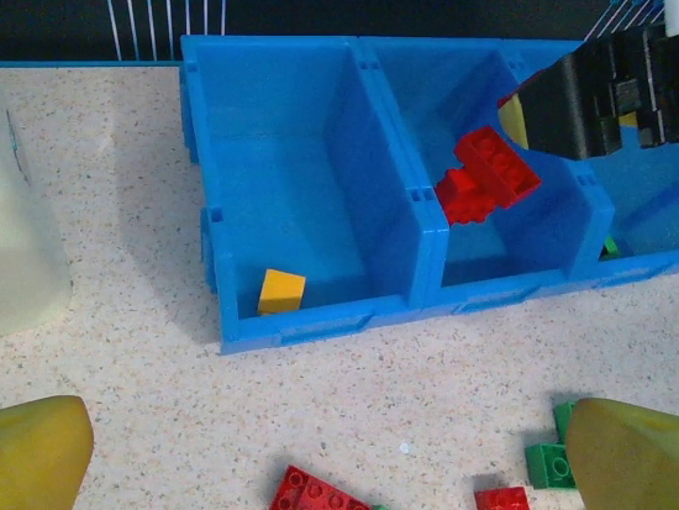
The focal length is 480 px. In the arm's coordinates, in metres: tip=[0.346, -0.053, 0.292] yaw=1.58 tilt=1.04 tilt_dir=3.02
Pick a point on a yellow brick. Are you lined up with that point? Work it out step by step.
Yellow brick: pixel (282, 289)
Where the gripper would land if it went straight down: (236, 507)
Error right in the image ≈ 0.017 m
Error up in the image ≈ 0.150 m
Image right, in the arm's axes = (cos(yaw), sin(yaw)) = (cos(1.58), sin(1.58)) = (-0.009, 1.000)
Image up, in the arm's axes = (-sin(yaw), cos(yaw)) = (-1.000, -0.009)
Move = error right × image right + error up × image up = 0.017 × (-0.009, 1.000) + 0.150 × (-1.000, -0.009) = (-0.150, 0.016) m
New position = tip + move = (0.346, -0.053) + (-0.150, 0.016) = (0.196, -0.037) m
Length of the move = √((-0.150)² + 0.016²) = 0.151 m
Lined up (within 0.02 m)? 0.151 ≥ 0.02, so no
